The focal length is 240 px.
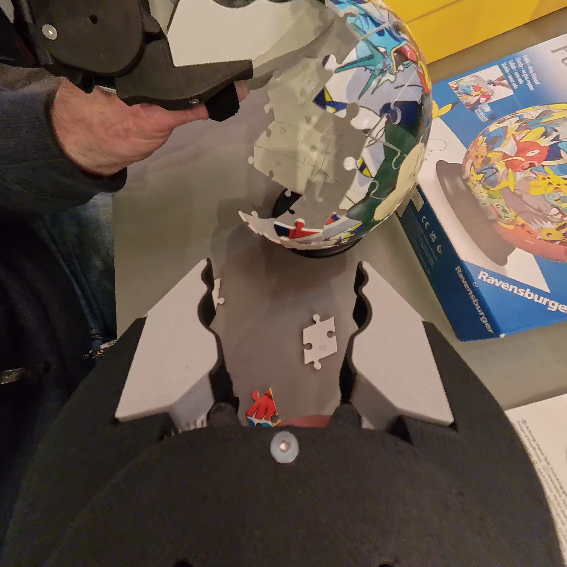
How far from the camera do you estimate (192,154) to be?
27.5 cm

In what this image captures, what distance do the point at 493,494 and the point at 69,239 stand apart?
38.8cm

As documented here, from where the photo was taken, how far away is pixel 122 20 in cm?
11.2

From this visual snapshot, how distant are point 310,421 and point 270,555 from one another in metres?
0.151

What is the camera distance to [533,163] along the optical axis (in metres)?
0.155

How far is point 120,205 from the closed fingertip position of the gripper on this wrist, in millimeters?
232

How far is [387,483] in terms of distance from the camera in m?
0.045

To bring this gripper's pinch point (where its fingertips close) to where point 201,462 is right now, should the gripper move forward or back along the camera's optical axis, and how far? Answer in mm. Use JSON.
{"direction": "back", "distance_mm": 105}

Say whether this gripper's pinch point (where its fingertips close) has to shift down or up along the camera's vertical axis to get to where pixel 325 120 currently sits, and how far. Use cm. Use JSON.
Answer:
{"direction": "up", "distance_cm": 6.4}

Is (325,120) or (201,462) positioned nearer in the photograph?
(201,462)

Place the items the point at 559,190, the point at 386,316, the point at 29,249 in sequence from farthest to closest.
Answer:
the point at 29,249, the point at 559,190, the point at 386,316

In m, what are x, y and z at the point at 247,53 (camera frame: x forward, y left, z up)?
(0.125, 0.019, 0.121)

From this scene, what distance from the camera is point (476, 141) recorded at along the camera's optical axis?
0.167m

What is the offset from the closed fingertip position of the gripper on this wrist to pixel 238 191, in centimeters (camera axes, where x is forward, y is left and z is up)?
(9.7, 4.8, 8.2)

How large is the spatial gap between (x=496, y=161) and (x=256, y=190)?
193 mm

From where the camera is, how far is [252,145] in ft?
0.869

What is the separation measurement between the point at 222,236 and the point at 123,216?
0.123 metres

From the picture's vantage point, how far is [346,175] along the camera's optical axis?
117 millimetres

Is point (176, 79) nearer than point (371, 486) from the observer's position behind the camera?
No

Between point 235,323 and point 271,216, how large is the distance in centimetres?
10.7

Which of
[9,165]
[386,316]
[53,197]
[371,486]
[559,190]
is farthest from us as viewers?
[53,197]

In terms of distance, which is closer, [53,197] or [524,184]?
[524,184]

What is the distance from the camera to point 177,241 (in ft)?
0.799

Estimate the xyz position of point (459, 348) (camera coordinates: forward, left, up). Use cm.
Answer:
(17.5, -13.0, -4.8)

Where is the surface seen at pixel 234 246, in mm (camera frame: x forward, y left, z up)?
(231, 48, 36)

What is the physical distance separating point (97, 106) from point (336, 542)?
22.8 cm

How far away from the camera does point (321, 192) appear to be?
125mm
